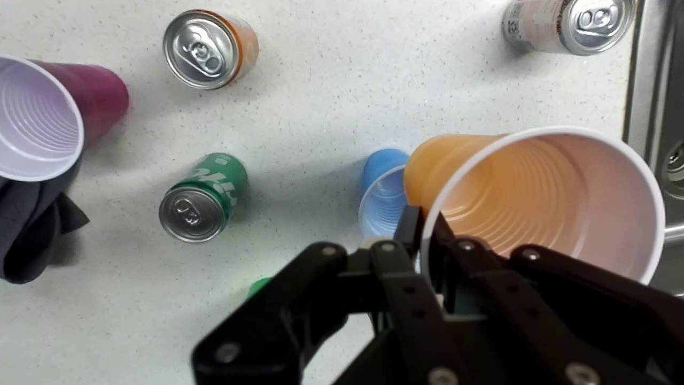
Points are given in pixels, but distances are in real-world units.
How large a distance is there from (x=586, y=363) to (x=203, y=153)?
41.3cm

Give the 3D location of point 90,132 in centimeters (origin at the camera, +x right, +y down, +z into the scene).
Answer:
(-20.1, -4.7, 31.1)

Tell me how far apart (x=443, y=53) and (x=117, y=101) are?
12.67 inches

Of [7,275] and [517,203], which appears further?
[7,275]

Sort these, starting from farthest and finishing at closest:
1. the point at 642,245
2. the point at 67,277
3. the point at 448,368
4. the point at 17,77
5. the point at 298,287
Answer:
the point at 67,277 > the point at 17,77 > the point at 642,245 > the point at 298,287 > the point at 448,368

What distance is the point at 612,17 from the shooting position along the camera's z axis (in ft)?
1.001

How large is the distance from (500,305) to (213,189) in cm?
28.9

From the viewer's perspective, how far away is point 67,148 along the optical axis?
317 millimetres

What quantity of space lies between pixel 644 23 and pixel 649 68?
0.048m

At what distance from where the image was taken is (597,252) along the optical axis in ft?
0.604

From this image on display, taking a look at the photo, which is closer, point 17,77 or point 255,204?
point 17,77

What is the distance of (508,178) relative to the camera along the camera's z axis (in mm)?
233

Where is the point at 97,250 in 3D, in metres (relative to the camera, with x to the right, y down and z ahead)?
(-0.290, 0.068, 0.461)

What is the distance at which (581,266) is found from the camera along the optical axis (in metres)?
0.114

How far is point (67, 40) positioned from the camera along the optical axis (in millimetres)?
379

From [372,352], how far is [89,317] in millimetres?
536

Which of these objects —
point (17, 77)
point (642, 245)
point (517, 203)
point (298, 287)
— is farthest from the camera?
point (17, 77)

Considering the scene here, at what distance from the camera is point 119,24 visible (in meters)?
0.378

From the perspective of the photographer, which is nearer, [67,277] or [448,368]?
[448,368]

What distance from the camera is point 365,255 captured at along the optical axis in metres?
0.125

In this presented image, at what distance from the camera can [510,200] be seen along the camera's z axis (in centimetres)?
23.2

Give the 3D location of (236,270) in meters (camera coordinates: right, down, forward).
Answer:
(-0.132, 0.096, 0.482)

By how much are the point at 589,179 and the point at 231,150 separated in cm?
34.3
